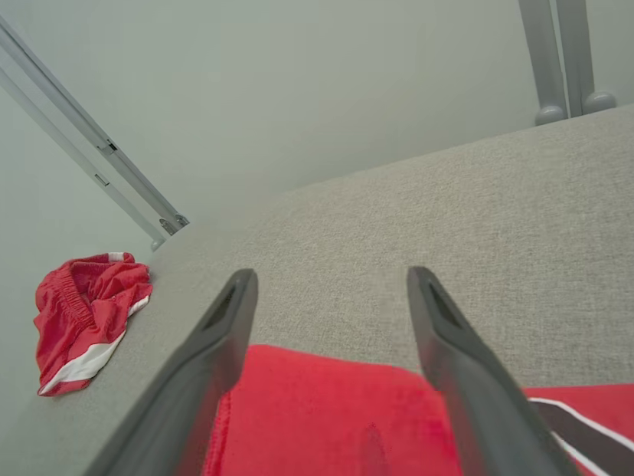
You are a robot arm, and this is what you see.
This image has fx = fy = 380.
Q1. Is the camera more than 0.38 m away from pixel <514, 291>?
A1. no

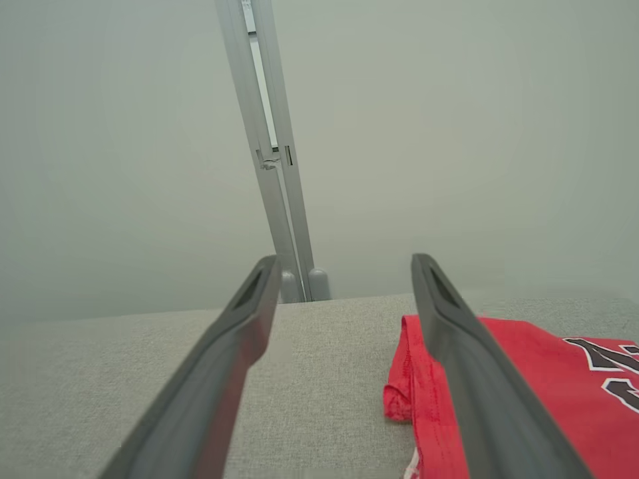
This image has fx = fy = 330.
Q2. Is the camera more than 0.3 m away from pixel <90, 193>?
A2. yes

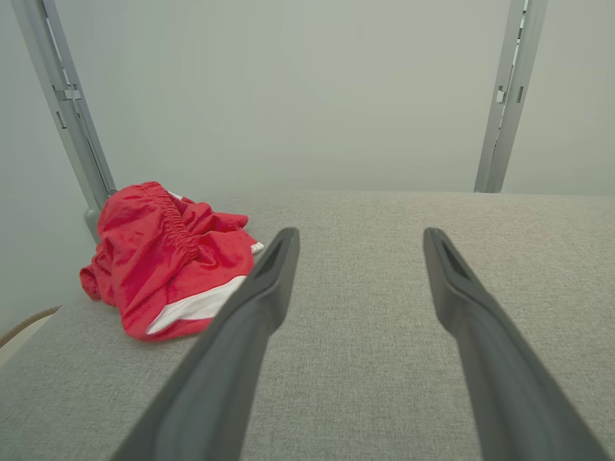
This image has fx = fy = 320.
Q3. Is the camera more than 0.9 m away from pixel <390, 74>?
A3. no

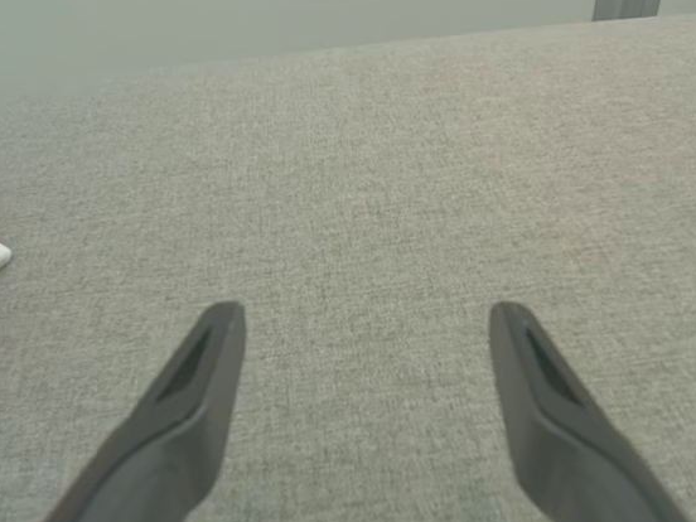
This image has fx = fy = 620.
Q4. Is the camera more than 1.1 m away from pixel <481, 9>?
A4. no

